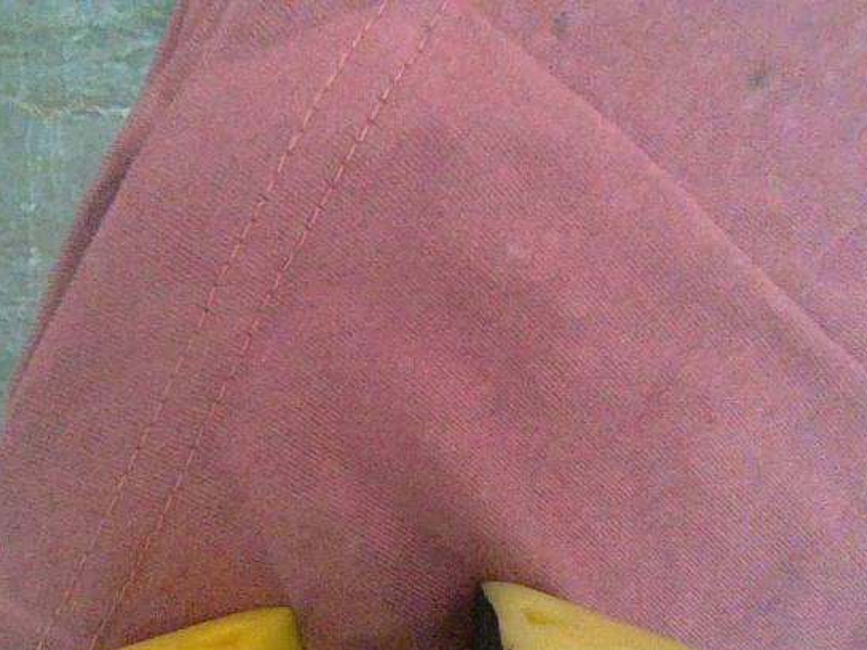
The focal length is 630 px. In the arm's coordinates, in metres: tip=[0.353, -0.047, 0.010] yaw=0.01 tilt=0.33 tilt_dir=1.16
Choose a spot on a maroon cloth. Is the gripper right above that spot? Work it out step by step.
Maroon cloth: pixel (446, 296)
Where the gripper would land: (379, 614)
Error right in the image: about 0.010 m
Error up in the image: about 0.047 m
Image right, in the arm's axes = (cos(yaw), sin(yaw)) = (cos(0.01), sin(0.01)) = (1.000, 0.010)
Image up, in the arm's axes = (-sin(yaw), cos(yaw)) = (-0.010, 1.000)
Move = error right * image right + error up * image up = 0.010 * (1.000, 0.010) + 0.047 * (-0.010, 1.000) = (0.010, 0.047) m
Target = tip + move = (0.353, -0.047) + (0.010, 0.047) = (0.363, 0.000) m
Length of the move = sqrt(0.010^2 + 0.047^2) = 0.048 m
Lined up (within 0.02 m)? 0.048 >= 0.02, so no
